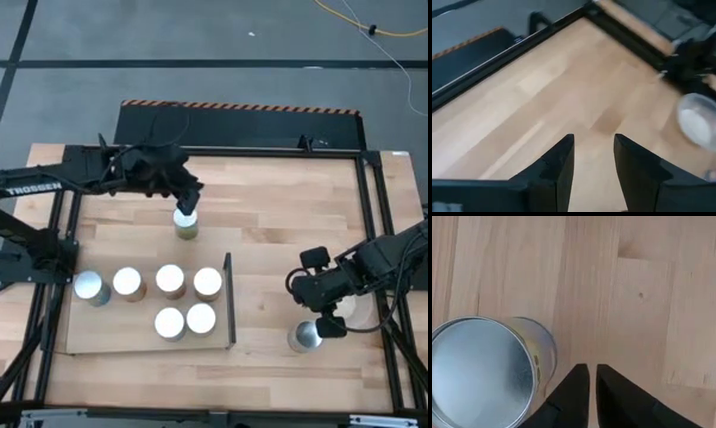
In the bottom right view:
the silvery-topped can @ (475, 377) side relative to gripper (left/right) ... left
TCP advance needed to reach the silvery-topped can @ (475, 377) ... 4 cm
